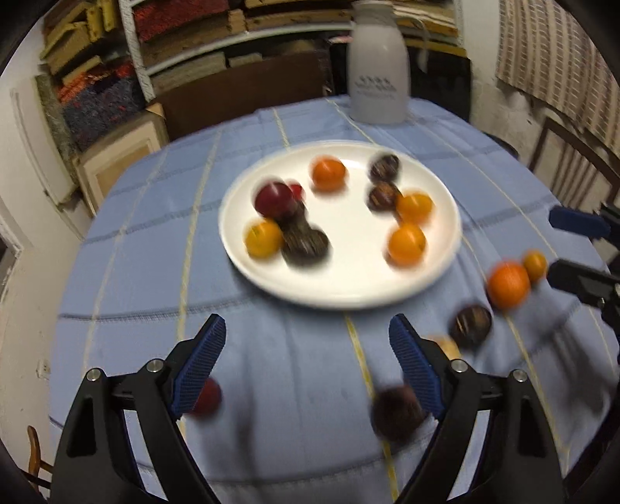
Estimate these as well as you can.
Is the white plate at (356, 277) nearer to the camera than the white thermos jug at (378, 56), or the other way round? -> I'd say the white plate.
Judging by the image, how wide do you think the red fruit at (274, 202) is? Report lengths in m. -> Looks like 0.038m.
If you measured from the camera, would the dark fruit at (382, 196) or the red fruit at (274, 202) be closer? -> The red fruit is closer.
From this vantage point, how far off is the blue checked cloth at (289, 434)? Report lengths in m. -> About 0.136m.
